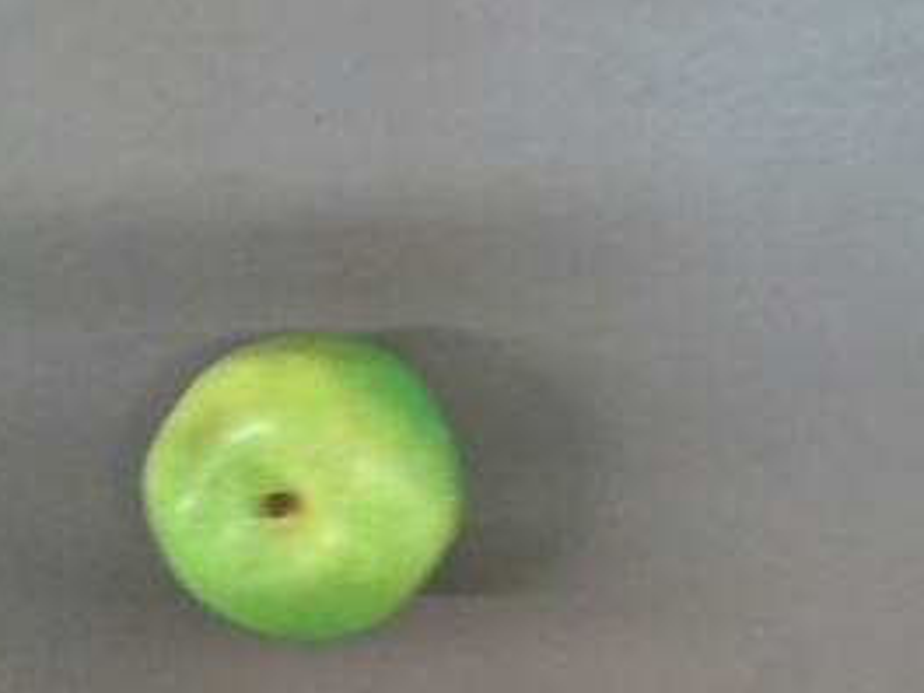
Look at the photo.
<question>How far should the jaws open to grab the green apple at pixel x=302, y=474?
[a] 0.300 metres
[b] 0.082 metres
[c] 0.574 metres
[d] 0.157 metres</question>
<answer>b</answer>
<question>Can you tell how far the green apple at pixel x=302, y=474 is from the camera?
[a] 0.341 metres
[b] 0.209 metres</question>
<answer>a</answer>
